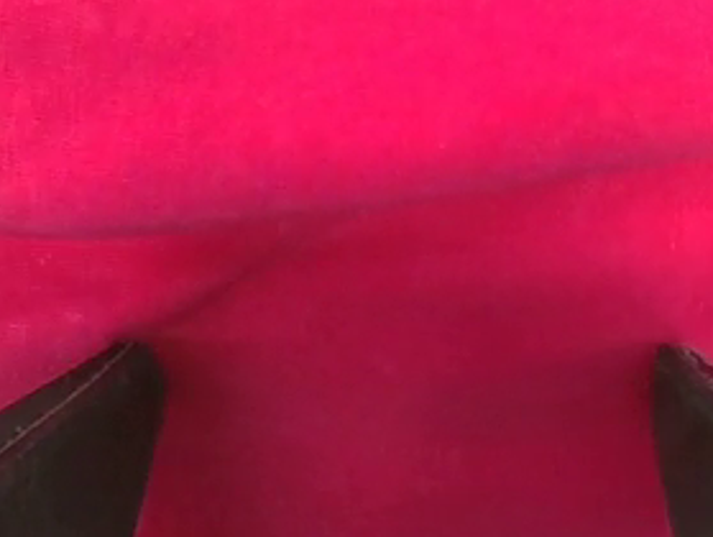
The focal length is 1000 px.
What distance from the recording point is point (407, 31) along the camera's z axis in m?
0.12

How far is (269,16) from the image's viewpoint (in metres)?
0.12

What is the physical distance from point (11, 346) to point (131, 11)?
5.4cm

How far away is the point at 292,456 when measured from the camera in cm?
15.4

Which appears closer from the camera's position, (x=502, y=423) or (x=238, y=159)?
(x=238, y=159)

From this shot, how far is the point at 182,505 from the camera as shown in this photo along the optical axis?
156mm

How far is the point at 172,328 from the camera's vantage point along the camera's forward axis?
0.15 m

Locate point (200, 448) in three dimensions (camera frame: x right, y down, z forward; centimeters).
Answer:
(-2.3, 2.7, 15.4)

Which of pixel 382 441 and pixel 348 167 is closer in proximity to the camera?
pixel 348 167

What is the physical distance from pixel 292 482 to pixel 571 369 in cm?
4.6

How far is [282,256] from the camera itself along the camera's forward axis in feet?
0.47

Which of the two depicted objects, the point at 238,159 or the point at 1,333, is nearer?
the point at 238,159

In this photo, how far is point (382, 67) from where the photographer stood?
122 mm

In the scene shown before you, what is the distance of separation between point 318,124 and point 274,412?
0.163ft

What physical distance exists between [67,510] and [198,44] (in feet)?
0.18

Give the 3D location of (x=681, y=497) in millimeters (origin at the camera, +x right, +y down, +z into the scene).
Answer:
(43, 31, 131)

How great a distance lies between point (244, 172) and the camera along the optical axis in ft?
0.40

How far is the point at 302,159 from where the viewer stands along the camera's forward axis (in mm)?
123

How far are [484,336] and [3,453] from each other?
68 millimetres

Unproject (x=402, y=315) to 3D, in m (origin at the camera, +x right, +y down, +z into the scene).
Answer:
(0.007, 0.007, 0.146)
